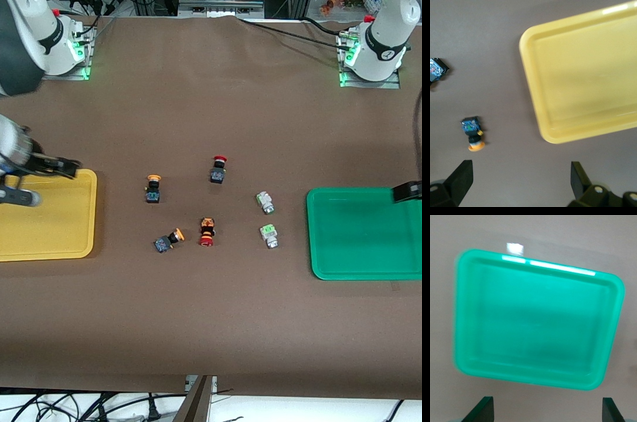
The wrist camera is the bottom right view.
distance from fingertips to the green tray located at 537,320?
It's 10.2 in.

